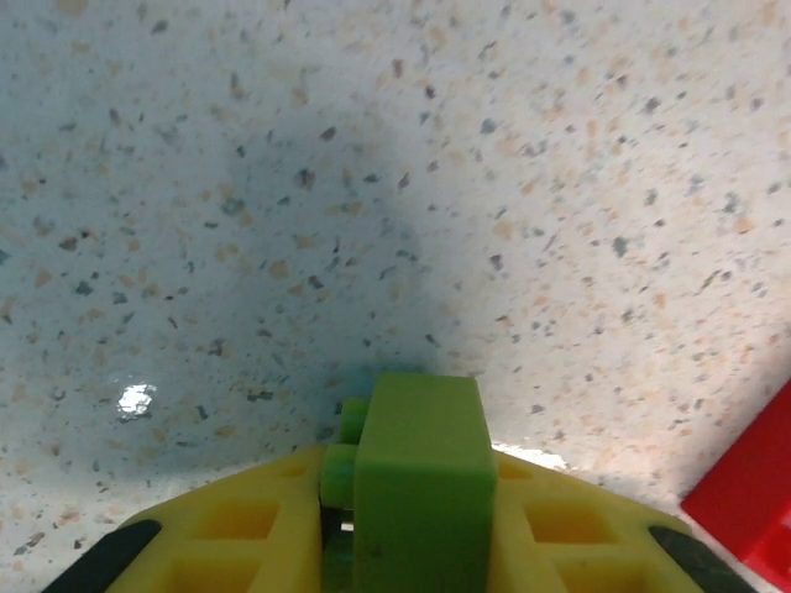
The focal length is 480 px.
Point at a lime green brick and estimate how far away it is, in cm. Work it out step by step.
Location: (419, 446)
Opposite edges: (354, 483), (496, 483)
Span in the image = 496 - 354 = 142 px
Real span ≈ 1.9 cm
Distance = focal length × real span / span in the image = 480 × 1.9 / 142 = 6.4 cm
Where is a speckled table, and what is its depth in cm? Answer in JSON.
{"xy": [372, 185], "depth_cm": 9.1}
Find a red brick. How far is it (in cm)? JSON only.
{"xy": [748, 507], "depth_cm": 11.0}
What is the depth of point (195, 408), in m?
0.095
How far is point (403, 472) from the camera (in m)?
0.065
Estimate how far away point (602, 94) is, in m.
0.094
